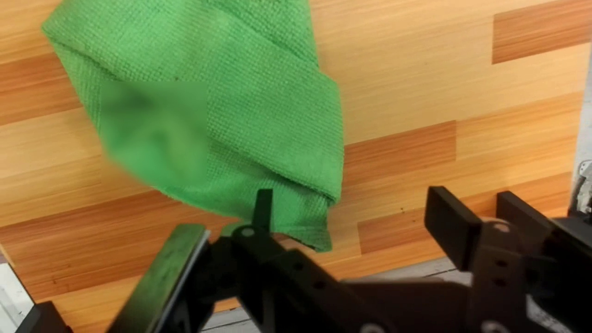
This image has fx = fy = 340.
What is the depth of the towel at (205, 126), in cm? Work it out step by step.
Real size ≈ 13.3 cm
Endpoints: (94, 126), (342, 126)
Size in the image = 342 − 94 = 248 px
Distance from the camera = focal length × real size / size in the image = 340 × 13.3 / 248 = 18.2 cm
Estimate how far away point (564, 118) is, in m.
0.22
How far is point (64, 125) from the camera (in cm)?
19.4
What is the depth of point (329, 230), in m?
0.23
